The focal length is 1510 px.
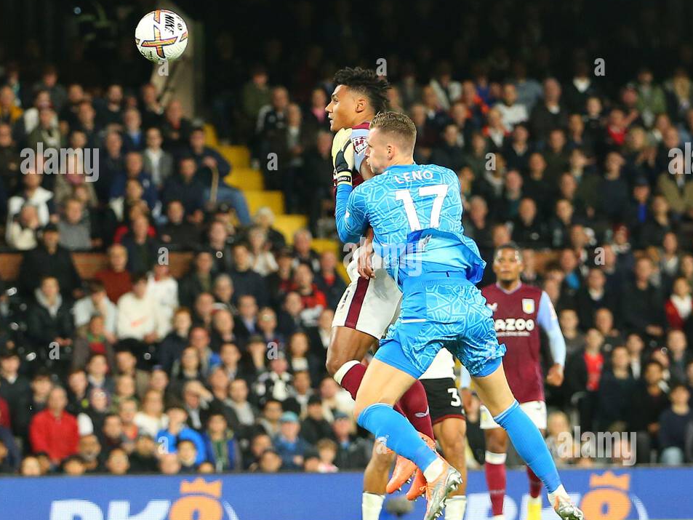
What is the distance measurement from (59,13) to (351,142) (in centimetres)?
1340

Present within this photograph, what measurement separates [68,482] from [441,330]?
25.2 feet

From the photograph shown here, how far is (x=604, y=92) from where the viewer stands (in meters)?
23.5

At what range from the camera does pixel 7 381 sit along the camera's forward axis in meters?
16.4

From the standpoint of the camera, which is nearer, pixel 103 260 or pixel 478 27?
pixel 103 260

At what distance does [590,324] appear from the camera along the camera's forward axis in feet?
62.8

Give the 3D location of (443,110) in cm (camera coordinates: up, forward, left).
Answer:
(213, 2152, -138)

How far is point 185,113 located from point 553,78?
5.67 meters

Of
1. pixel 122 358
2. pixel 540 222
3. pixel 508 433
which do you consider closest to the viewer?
pixel 508 433

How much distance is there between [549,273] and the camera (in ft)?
63.3

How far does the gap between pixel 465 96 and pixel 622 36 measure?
360 centimetres

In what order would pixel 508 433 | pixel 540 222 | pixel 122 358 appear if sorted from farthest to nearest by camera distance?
pixel 540 222 → pixel 122 358 → pixel 508 433

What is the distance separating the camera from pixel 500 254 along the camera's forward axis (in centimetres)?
1362

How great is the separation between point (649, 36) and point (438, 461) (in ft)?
55.8

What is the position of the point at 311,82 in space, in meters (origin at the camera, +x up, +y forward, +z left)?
(2.58, 22.08, 0.51)

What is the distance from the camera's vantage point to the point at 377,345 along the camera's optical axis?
38.7ft

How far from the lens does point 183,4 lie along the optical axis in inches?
913

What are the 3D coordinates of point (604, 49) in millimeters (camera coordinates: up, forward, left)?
(3375, 24279, -4146)

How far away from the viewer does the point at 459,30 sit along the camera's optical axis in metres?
24.0

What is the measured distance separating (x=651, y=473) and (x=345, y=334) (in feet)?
25.1

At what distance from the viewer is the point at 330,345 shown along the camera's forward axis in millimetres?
10019

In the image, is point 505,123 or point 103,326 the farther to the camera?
point 505,123

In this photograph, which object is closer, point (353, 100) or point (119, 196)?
point (353, 100)
